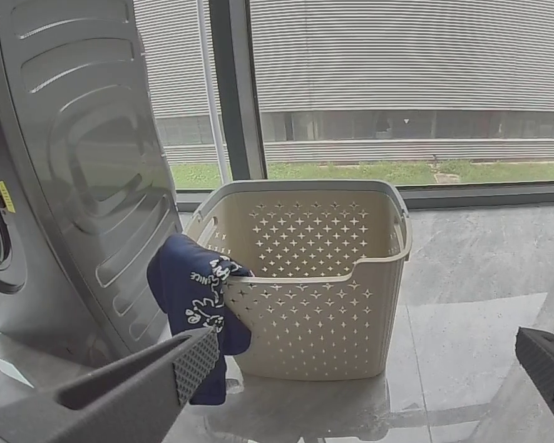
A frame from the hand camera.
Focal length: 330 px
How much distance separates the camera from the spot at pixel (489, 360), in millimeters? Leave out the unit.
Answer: 605
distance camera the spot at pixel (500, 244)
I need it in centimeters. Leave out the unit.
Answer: 89.5
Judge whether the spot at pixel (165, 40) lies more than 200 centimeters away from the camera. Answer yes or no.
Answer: no
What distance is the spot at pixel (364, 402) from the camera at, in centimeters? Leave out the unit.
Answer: 61.1
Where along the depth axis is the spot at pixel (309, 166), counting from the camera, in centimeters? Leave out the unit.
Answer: 119.7
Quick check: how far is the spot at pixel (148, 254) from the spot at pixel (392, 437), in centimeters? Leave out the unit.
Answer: 64.5
